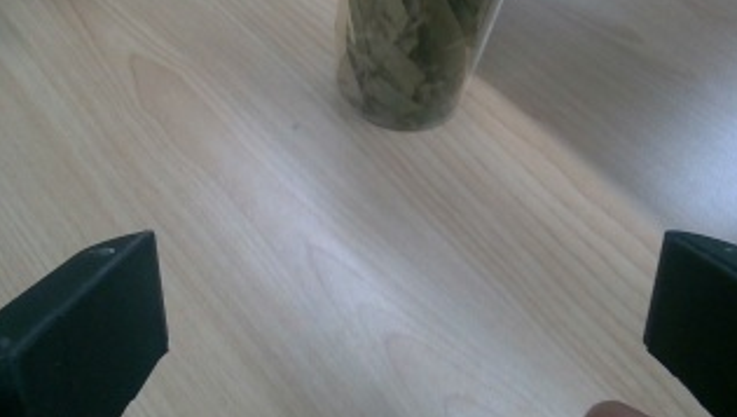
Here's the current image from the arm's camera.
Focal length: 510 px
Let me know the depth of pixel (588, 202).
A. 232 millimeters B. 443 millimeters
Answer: A. 232 millimeters
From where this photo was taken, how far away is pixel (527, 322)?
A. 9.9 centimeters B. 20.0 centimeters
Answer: B. 20.0 centimeters
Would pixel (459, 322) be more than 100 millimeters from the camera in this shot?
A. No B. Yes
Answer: B. Yes
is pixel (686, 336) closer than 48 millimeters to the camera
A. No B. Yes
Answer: A. No
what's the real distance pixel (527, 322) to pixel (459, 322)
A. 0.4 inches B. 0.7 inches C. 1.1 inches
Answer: C. 1.1 inches
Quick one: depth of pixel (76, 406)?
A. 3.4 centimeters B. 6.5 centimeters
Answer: B. 6.5 centimeters
